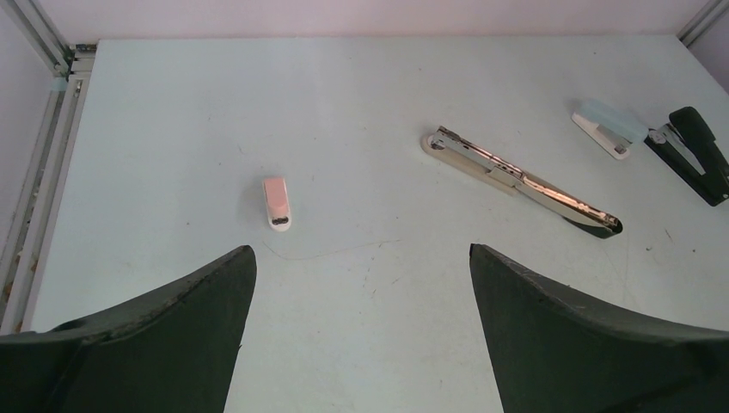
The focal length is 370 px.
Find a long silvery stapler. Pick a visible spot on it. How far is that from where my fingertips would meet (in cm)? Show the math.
Where the fingertips would meet: pixel (362, 252), depth: about 14.9 cm
Long silvery stapler: pixel (446, 146), depth: about 51.9 cm
Forward = object depth - fingertip depth = 51.9 - 14.9 = 37.0 cm
Right of the fingertips: about 11.4 cm
Down from the fingertips: about -10.4 cm
Straight-line distance = sqrt(forward^2 + right^2 + down^2) = sqrt(37.0^2 + 11.4^2 + (-10.4)^2) = 40.1 cm
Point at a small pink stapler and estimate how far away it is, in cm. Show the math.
Position in the image: (274, 184)
Edge pixels: (273, 177), (281, 231)
Span in pixels = sqrt((281 - 273)^2 + (231 - 177)^2) = 55 px
Physical span: about 6.5 cm
Distance = focal length * physical span / span in pixels = 370 * 6.5 / 55 = 43.7 cm
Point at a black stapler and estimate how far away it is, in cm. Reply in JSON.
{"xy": [682, 142], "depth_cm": 56.2}
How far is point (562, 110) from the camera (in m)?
0.616
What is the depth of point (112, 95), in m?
0.513
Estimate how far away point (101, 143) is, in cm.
47.5
